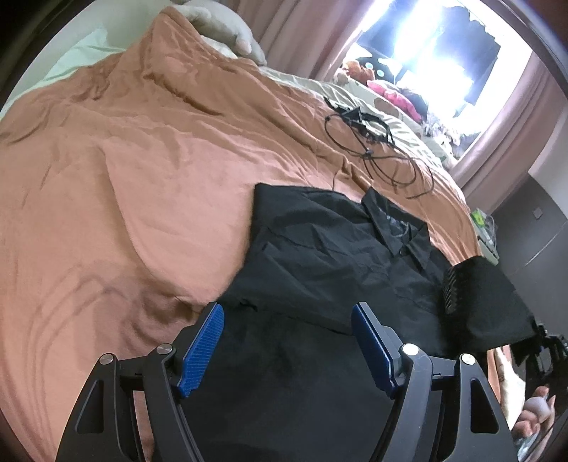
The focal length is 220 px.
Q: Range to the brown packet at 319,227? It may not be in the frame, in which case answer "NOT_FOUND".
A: NOT_FOUND
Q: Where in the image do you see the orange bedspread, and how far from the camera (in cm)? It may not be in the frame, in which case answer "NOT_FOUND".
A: 124,159, 24.0cm
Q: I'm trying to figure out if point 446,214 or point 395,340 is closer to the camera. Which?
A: Comparing point 446,214 and point 395,340, the smaller distance from the camera belongs to point 395,340.
